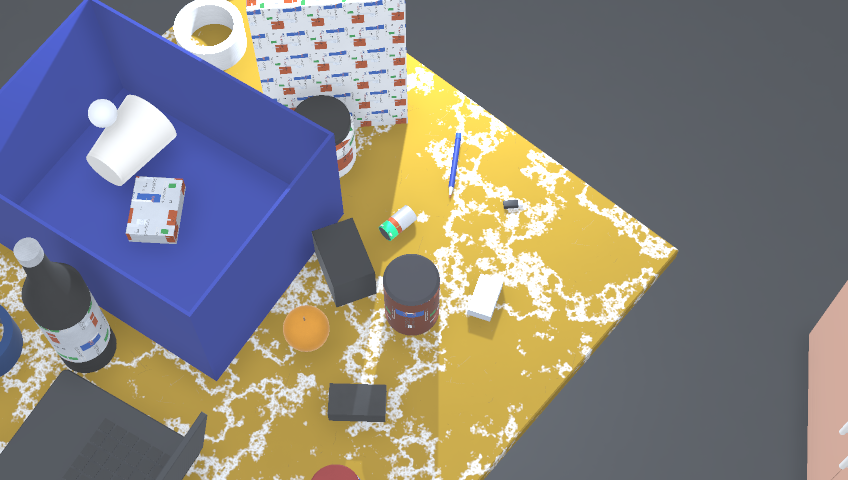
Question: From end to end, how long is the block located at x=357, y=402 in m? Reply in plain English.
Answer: The maximum extent of the block located at x=357, y=402 is roughly 0.07 metres.

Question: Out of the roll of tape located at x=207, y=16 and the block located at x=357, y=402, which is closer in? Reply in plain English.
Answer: Comparing how far the roll of tape located at x=207, y=16 and the block located at x=357, y=402 are from the camera, the nearer is the block.

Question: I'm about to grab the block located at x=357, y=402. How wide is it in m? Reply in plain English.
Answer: The estimated width of the block located at x=357, y=402 is 0.05 metres.

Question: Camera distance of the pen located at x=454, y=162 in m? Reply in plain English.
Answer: The pen located at x=454, y=162 sits 1.85 metres from the camera.

